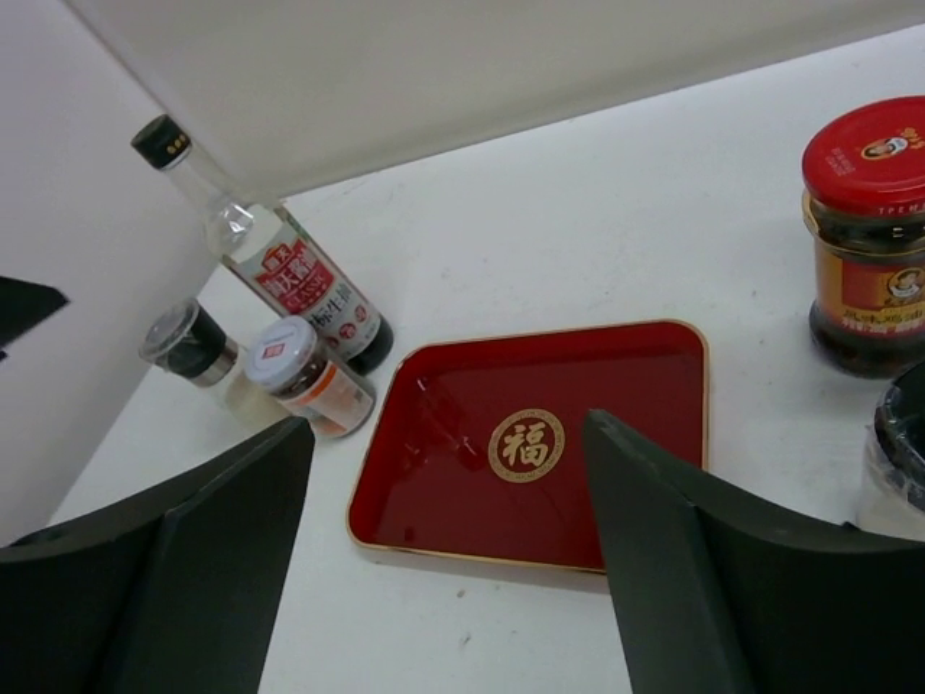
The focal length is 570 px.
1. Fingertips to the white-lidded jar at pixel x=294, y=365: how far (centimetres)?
29.3 cm.
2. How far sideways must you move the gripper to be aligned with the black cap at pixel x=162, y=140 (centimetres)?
18.8 cm left.
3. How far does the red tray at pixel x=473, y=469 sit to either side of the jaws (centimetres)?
1.2 cm right.
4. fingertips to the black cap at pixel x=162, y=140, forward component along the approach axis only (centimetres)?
25.8 cm.
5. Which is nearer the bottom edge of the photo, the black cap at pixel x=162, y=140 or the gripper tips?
The gripper tips.
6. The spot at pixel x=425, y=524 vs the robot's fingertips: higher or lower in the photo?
Lower.
